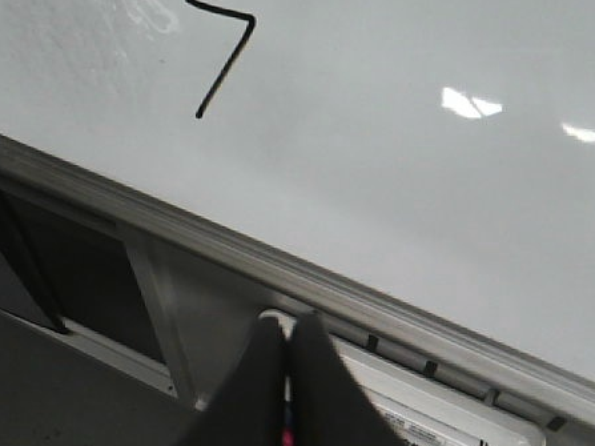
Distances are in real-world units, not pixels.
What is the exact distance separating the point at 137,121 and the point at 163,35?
4.6cm

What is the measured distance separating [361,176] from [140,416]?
0.94 m

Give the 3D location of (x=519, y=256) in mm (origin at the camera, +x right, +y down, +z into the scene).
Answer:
(96, 14, 284)

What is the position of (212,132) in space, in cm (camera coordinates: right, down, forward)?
(-4.2, -4.5, 32.0)

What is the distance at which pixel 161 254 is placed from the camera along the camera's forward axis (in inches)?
18.40

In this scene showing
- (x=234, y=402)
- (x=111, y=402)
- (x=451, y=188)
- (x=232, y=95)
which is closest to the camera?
(x=234, y=402)

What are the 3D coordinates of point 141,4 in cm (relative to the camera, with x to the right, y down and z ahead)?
(-7.7, -10.8, 31.6)

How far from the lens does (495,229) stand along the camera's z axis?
0.28 metres

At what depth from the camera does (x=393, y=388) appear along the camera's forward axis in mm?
440

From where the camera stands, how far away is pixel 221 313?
1.666 ft

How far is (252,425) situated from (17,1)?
0.33m

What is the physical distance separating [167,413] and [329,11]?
37.88 inches

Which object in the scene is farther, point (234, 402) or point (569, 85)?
point (569, 85)

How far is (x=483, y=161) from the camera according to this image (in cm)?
28.0

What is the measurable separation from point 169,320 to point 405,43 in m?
0.35

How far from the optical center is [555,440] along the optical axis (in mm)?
429

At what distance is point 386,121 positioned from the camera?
28.9 centimetres

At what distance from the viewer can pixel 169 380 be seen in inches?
28.13

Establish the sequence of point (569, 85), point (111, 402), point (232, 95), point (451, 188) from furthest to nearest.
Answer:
point (111, 402)
point (232, 95)
point (451, 188)
point (569, 85)

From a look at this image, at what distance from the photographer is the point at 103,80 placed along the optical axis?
334 millimetres

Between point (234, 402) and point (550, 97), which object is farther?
point (550, 97)

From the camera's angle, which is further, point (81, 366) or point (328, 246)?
point (81, 366)

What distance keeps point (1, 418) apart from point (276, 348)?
46.14 inches
